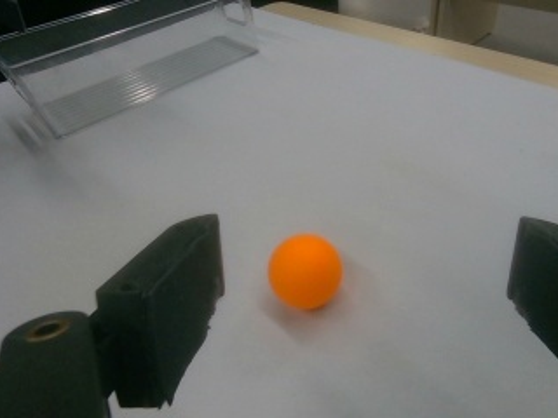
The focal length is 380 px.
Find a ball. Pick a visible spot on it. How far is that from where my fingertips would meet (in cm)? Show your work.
Where the fingertips would meet: at (360, 230), depth ≈ 11.2 cm
Ball: at (306, 270), depth ≈ 19.1 cm
Ahead = object depth - fingertip depth = 19.1 - 11.2 = 7.9 cm
Right of the fingertips ≈ -2.1 cm
Down from the fingertips ≈ 2.5 cm
Straight-line distance = sqrt(ahead^2 + right^2 + down^2) = sqrt(7.9^2 + (-2.1)^2 + 2.5^2) = 8.5 cm
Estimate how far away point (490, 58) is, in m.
0.46
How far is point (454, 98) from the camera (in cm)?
37.2
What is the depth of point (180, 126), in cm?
37.0
